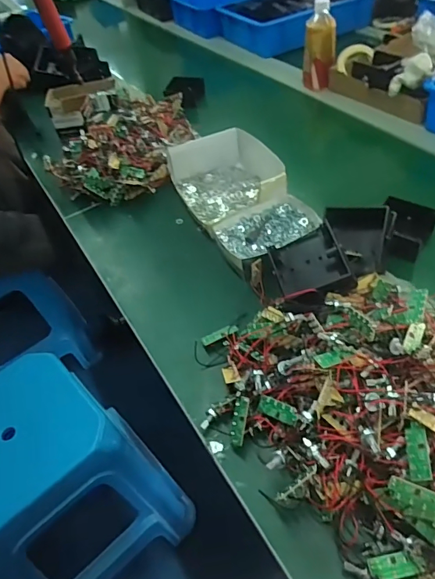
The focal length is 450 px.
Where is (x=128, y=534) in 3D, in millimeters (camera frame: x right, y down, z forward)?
(-191, 529, 987)

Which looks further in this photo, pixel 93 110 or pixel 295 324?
pixel 93 110

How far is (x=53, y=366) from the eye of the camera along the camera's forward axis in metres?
0.92

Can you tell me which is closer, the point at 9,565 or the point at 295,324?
the point at 295,324

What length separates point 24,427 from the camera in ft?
2.82

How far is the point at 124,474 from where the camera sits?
0.89 metres

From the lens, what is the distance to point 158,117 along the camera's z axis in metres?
0.92

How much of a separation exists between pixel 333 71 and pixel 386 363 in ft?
2.73

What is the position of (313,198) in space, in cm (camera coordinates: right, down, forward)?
(30.2, -28.7, 139.3)

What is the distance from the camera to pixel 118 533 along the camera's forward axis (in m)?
0.96

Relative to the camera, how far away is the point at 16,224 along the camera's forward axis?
3.833 feet

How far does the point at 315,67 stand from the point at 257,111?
1.387ft

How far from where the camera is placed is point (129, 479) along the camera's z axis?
0.91 m

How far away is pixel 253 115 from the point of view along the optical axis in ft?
4.82

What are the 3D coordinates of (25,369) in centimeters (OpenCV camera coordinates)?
(-38.1, 15.7, 90.4)

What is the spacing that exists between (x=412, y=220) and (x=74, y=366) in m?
1.15

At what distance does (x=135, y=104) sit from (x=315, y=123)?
48.6cm

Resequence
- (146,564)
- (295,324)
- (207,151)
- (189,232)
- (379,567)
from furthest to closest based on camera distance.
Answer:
(146,564), (207,151), (189,232), (295,324), (379,567)

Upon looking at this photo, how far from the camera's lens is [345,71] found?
99.8 centimetres

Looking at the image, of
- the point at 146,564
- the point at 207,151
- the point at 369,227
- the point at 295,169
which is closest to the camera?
the point at 369,227

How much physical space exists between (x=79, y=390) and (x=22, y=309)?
900 mm

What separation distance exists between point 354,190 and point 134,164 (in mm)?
628

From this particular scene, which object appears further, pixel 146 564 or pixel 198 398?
pixel 146 564
